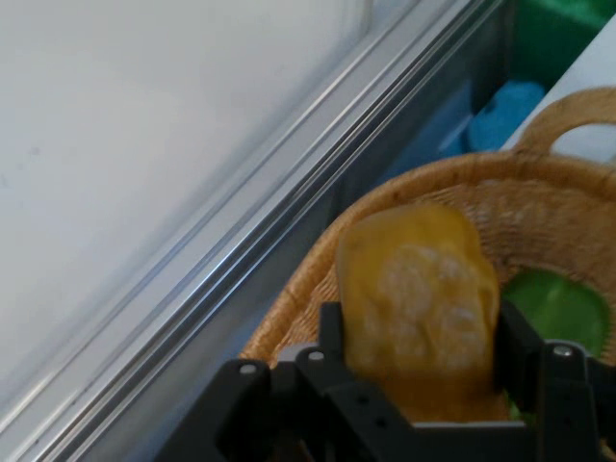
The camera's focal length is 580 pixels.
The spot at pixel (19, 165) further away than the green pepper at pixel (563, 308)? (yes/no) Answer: yes
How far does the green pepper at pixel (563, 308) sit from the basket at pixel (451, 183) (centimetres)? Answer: About 10.2 centimetres.
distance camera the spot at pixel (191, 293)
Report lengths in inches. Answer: It's about 19.1 inches away.
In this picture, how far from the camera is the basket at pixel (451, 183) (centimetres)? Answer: The basket at pixel (451, 183) sits about 38.0 centimetres away.
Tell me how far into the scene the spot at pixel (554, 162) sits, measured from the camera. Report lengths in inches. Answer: Somewhere near 14.0 inches.
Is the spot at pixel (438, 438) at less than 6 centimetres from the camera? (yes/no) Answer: no
